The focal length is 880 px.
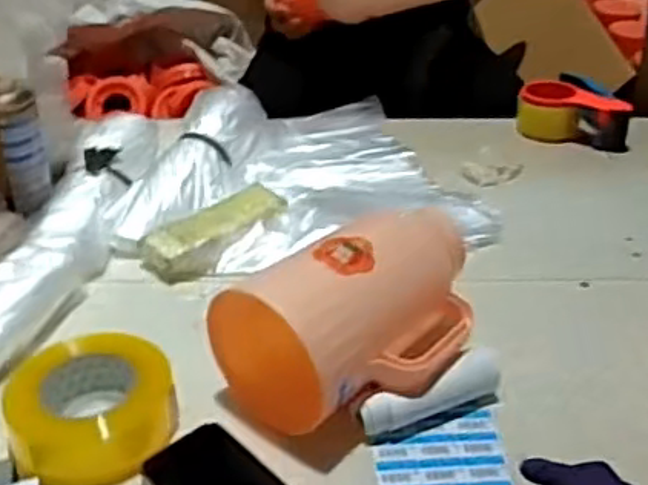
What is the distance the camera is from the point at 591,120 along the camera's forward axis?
1.186m

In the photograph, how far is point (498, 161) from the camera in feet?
3.704

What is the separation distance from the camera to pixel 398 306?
0.781 m

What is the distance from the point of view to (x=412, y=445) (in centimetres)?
74.8

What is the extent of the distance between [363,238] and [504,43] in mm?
1057

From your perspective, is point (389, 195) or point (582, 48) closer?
point (389, 195)

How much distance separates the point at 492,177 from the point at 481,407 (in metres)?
0.393

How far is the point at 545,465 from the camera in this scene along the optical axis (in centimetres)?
66.4

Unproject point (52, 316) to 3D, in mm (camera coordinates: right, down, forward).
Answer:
(-269, 73, 893)

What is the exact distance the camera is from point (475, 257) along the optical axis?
98.7 centimetres

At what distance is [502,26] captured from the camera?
1747 mm

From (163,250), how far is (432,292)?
308 mm

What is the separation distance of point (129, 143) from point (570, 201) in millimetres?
555

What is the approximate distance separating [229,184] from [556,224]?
396 mm

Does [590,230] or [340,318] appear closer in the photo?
[340,318]

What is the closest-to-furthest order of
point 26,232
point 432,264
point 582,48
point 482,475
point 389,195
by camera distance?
point 482,475 < point 432,264 < point 26,232 < point 389,195 < point 582,48

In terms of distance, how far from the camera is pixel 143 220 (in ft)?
3.266

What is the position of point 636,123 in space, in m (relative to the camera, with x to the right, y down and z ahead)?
(0.441, -0.168, 1.223)

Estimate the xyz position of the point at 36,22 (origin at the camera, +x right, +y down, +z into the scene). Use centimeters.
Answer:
(-31.2, -24.0, 95.8)

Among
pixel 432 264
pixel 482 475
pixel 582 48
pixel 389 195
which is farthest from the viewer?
pixel 582 48

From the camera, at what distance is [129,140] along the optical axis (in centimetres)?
113.9

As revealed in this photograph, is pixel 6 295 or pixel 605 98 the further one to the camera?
pixel 605 98

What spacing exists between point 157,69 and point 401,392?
4.847 feet
